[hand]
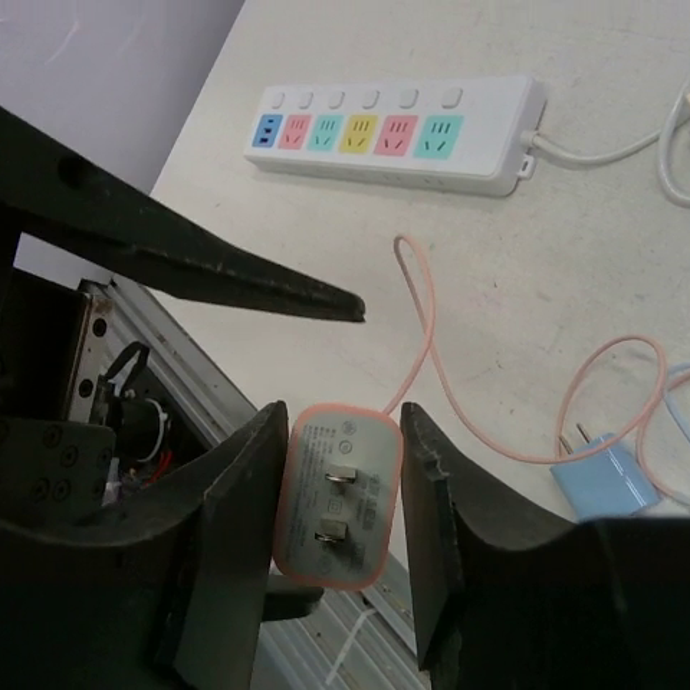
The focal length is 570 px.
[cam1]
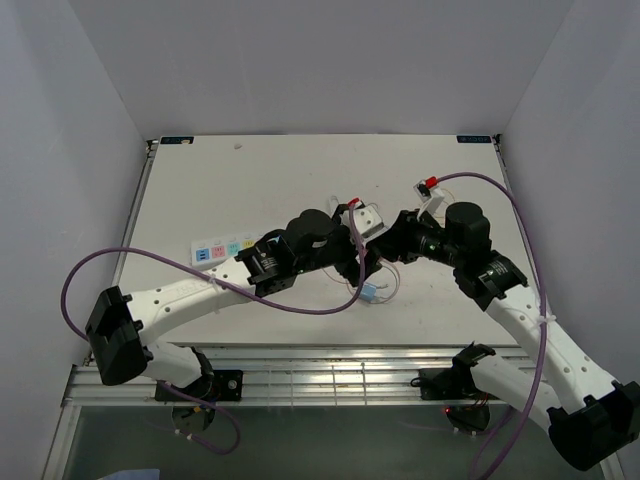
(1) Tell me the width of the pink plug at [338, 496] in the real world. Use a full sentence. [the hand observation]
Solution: A gripper closing on the pink plug at [338, 496] needs an opening of about 0.026 metres.
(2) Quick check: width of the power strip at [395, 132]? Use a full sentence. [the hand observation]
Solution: A gripper closing on the power strip at [395, 132] needs an opening of about 0.080 metres.
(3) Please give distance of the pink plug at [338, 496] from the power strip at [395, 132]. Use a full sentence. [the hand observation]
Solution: The distance from the pink plug at [338, 496] to the power strip at [395, 132] is 0.381 metres.
